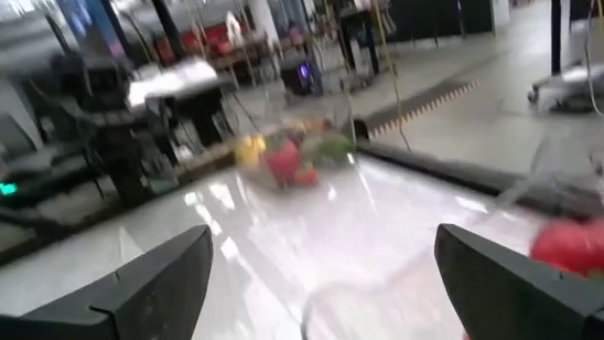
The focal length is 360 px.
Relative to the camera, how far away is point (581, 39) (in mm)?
3246

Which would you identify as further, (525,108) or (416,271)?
(525,108)

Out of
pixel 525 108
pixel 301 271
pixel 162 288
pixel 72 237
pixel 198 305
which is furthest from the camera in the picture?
pixel 525 108

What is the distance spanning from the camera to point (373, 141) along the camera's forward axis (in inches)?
23.68

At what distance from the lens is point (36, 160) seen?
36.82 inches

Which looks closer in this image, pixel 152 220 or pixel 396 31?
pixel 152 220

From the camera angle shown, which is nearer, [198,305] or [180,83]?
[198,305]

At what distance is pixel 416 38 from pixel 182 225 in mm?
5668

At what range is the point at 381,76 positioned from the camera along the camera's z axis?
16.140ft

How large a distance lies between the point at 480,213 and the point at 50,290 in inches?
21.92

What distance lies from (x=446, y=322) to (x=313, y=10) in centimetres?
493.9

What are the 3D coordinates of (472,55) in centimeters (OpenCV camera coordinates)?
(227.6, -152.6, 488.1)

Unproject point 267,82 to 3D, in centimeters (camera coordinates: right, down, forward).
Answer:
(-47.7, -118.9, 487.4)

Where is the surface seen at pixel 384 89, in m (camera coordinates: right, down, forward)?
(1.000, -0.976, 4.431)

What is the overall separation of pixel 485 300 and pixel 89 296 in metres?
0.085

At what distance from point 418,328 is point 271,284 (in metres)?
0.153

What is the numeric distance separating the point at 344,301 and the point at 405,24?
578.0 centimetres

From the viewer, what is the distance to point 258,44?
15.364 feet

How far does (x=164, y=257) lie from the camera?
0.080 metres

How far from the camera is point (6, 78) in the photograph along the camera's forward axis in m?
3.772

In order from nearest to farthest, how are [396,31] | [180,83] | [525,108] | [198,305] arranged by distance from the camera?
[198,305]
[180,83]
[525,108]
[396,31]

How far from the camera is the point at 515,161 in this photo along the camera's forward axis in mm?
2276

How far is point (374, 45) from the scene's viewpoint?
4.973 meters
